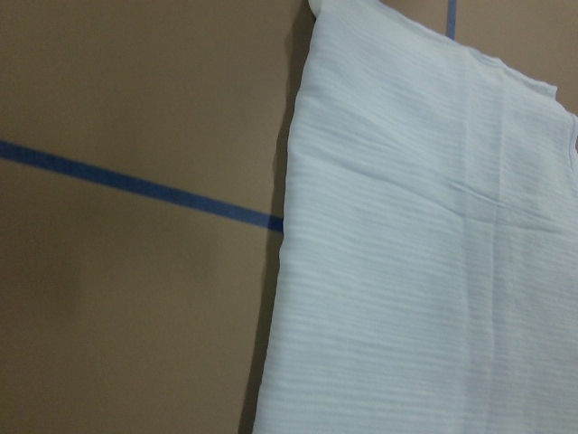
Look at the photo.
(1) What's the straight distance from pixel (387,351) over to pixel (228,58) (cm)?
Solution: 22.9 cm
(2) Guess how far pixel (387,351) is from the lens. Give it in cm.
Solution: 28.8 cm
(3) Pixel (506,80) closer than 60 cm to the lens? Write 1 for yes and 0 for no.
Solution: 1
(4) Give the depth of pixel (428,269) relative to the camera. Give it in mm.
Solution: 313 mm
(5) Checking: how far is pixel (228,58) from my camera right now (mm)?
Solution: 290 mm
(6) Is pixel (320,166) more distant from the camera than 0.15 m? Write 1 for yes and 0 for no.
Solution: 1
